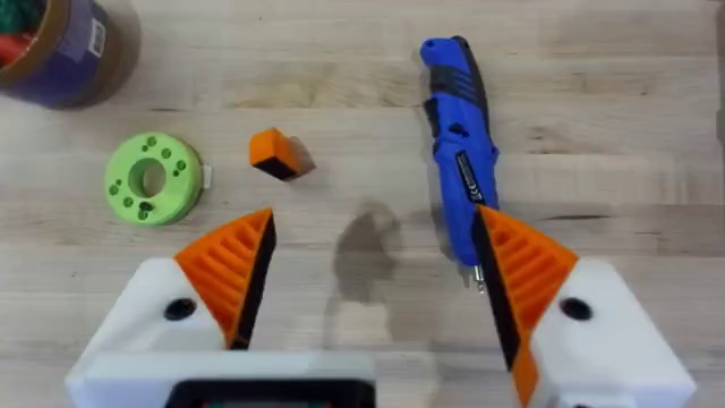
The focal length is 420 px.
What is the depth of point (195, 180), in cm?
39.1
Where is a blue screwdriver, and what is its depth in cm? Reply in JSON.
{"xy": [460, 159], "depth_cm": 34.7}
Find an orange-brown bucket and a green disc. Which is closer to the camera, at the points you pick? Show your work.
Orange-brown bucket: pixel (57, 45), depth ≈ 34.2 cm
Green disc: pixel (152, 179), depth ≈ 40.5 cm
Comparison: 34.2 < 40.5
Answer: orange-brown bucket
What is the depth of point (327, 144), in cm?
40.0
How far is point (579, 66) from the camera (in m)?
0.392
